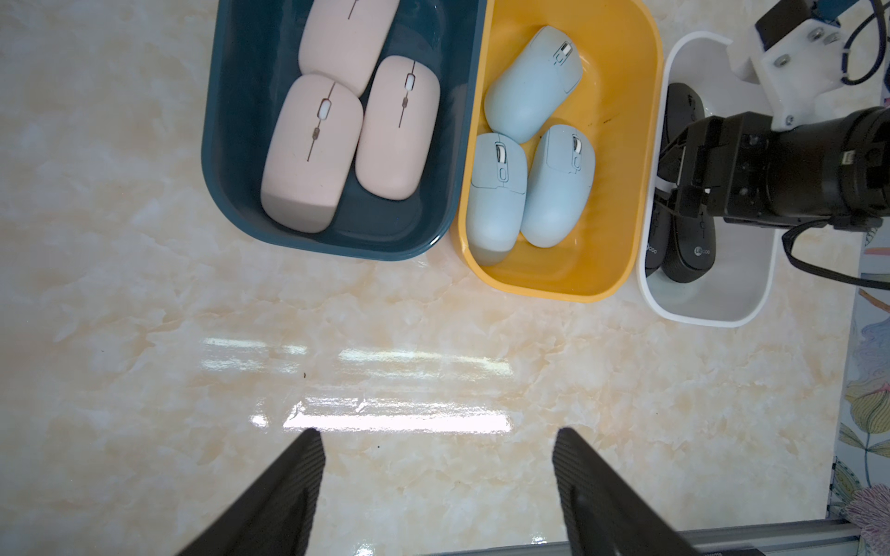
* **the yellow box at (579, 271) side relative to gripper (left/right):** right
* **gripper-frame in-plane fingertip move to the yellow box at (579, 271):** right 13.7 cm / down 5.1 cm
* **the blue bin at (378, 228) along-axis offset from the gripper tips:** 20.1 cm
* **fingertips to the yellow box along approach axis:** 21.4 cm
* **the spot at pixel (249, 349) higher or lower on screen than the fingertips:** higher
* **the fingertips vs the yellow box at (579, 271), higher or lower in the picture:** lower
